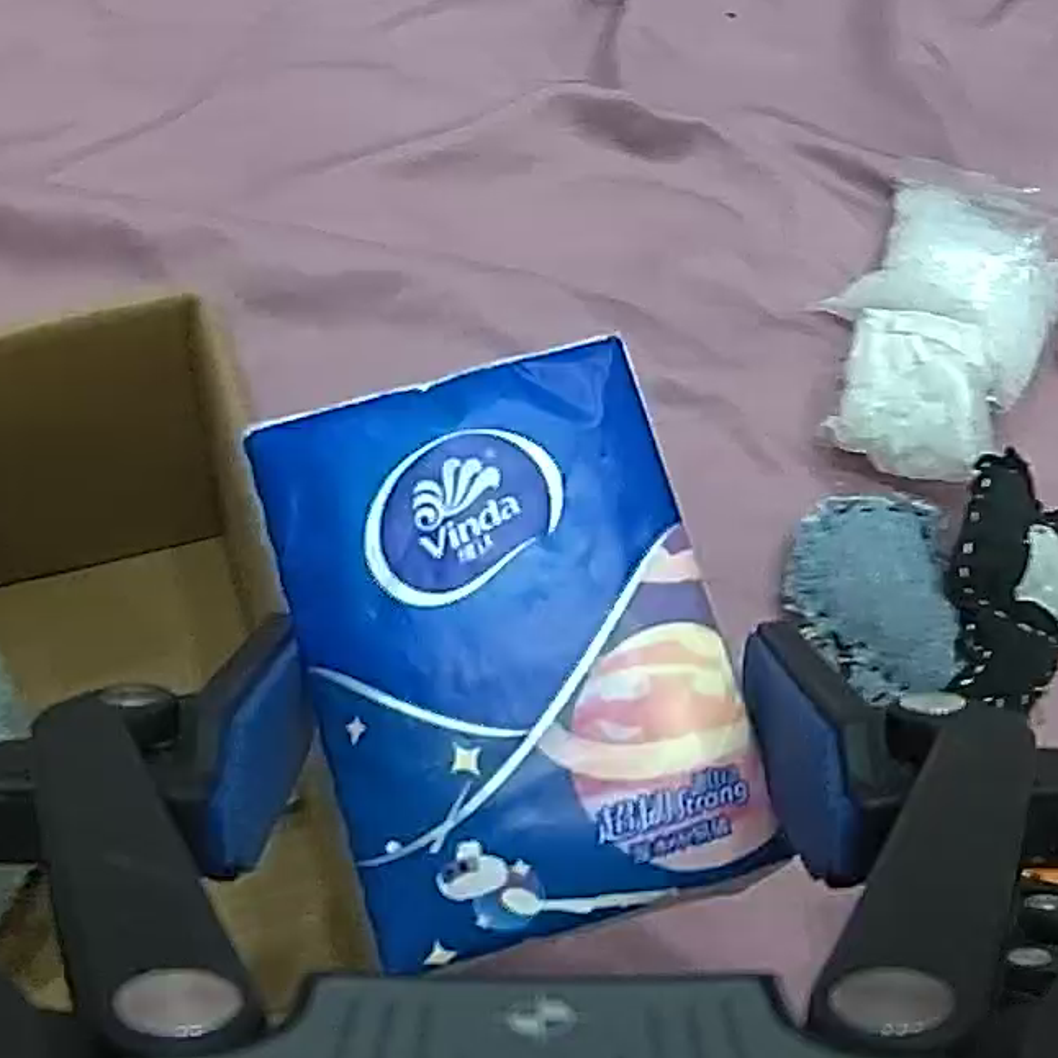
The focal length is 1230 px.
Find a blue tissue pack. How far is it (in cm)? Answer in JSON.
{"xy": [526, 698], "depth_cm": 13.5}
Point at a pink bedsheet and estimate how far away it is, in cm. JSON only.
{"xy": [53, 18], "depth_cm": 40.5}
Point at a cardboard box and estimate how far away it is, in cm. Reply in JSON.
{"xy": [61, 470], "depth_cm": 24.9}
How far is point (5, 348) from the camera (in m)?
0.215
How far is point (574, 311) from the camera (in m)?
0.357
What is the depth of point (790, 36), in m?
0.465
